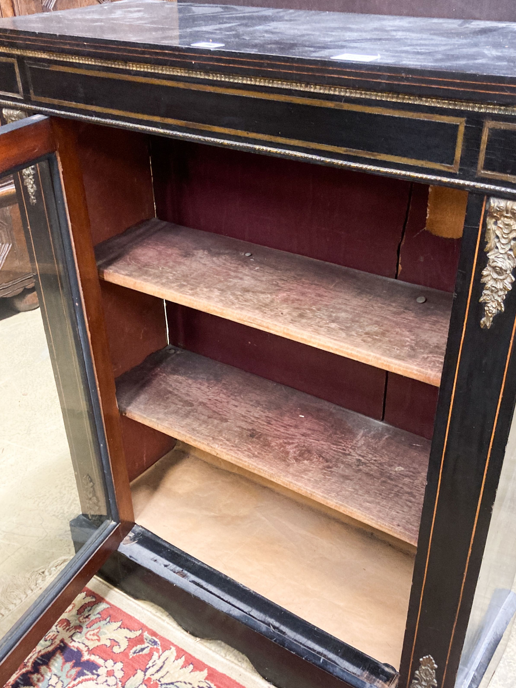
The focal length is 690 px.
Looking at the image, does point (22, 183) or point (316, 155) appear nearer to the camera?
point (316, 155)

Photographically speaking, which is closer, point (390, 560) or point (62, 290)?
point (62, 290)

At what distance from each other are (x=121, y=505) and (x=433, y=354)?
0.85 metres

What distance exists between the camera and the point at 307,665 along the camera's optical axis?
4.41 feet

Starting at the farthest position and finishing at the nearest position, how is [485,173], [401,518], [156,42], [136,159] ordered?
[136,159] → [401,518] → [156,42] → [485,173]

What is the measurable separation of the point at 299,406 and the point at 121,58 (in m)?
0.81

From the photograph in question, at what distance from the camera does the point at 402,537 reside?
117 cm

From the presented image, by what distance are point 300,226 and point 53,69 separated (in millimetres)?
534

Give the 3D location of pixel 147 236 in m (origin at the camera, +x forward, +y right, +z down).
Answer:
(1.52, -0.24, -0.23)

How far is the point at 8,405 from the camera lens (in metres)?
1.29

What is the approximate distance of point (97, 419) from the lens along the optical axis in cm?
142

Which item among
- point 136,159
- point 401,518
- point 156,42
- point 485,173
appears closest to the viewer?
point 485,173

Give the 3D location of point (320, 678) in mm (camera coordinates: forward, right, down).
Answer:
(1338, 125, 666)

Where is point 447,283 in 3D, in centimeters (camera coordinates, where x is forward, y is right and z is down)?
(126, 35, -11)

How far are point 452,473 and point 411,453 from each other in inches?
15.2

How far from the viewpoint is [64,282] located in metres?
1.28

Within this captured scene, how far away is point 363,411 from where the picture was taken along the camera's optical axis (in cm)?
152

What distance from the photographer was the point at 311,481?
130 centimetres

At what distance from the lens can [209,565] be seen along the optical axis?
156cm

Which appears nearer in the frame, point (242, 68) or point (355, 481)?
point (242, 68)

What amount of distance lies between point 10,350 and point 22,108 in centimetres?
43

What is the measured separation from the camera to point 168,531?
5.49ft

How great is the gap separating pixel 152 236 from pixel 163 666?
94cm
